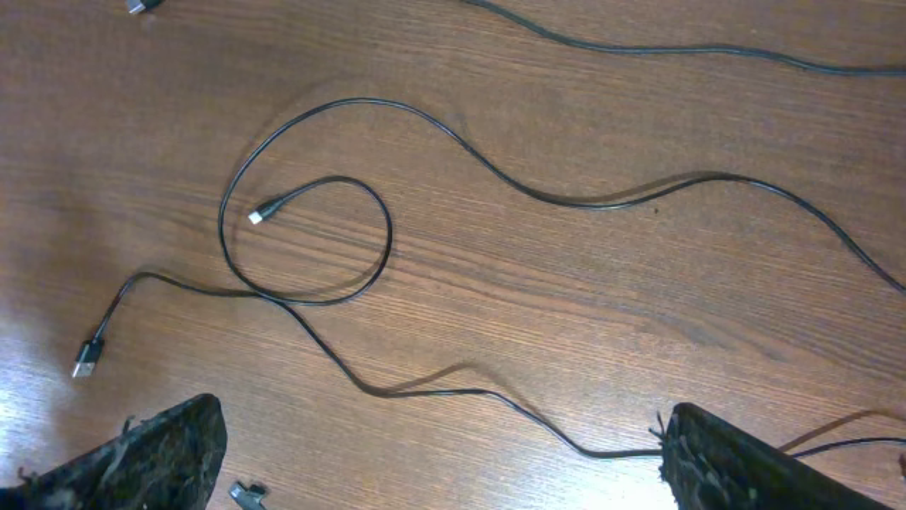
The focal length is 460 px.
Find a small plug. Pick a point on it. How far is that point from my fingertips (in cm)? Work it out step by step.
Where the fingertips would meet: at (448, 423), depth ≈ 9.5 cm
Small plug: at (89, 352), depth ≈ 35.6 cm
Ahead = object depth − fingertip depth = 35.6 − 9.5 = 26.1 cm
Right of the fingertips ≈ -28.1 cm
Down from the fingertips ≈ 4.2 cm
Straight-line distance = √(ahead² + right² + down²) = √(26.1² + (-28.1)² + 4.2²) = 38.6 cm
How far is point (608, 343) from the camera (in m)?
0.34
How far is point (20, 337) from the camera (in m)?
0.37
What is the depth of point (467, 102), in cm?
35.6
